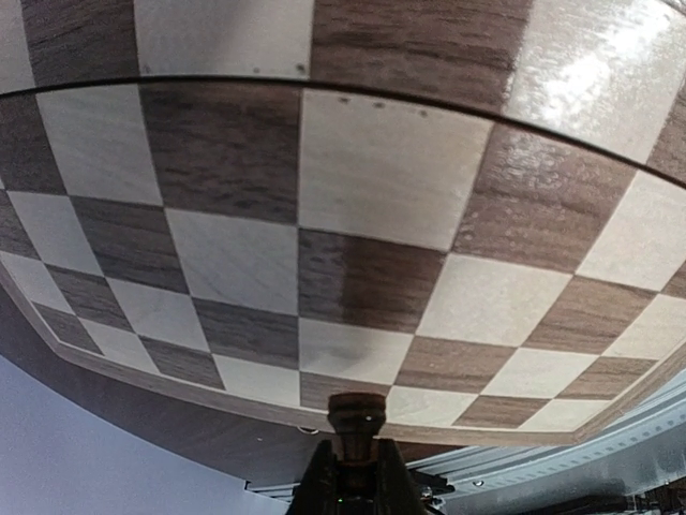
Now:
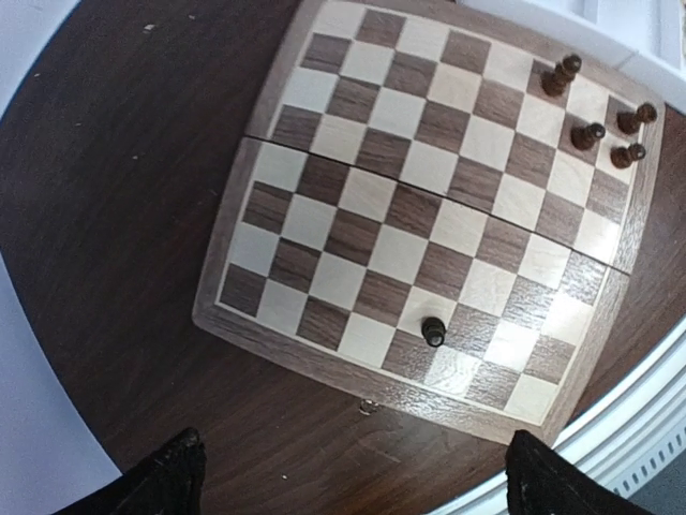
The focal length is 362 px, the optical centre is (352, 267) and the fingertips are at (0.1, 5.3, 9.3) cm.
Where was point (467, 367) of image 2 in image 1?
[449, 403]
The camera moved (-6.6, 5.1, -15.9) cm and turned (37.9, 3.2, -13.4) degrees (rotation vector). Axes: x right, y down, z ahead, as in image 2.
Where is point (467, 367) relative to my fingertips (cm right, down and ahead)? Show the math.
In image 1: (449, 403)
Lens distortion: small
Corrected for the turn = (449, 403) rotated by (-37.9, -3.2, 13.4) degrees = (392, 891)
Disparity in y = 891 - 367 = 524 px
Pixels from centre = 891 - 267 = 624 px
Depth = (focal length * move down - pixels from centre * move ahead) / disparity = (362 * 5.1 - 624 * (-15.9)) / 524 = (1846.2 - (-9921.6)) / 524 = 11767.8 / 524 = 22.5 cm
Right of the camera ~ 7.6 cm
Down from the camera ~ 6.6 cm
From the fingertips = (right, down, depth) - fingertips = (7.6, 6.6, 22.5) - (0.1, 5.3, 9.3) = (7.5, 1.3, 13.2) cm
Between the fingers? no
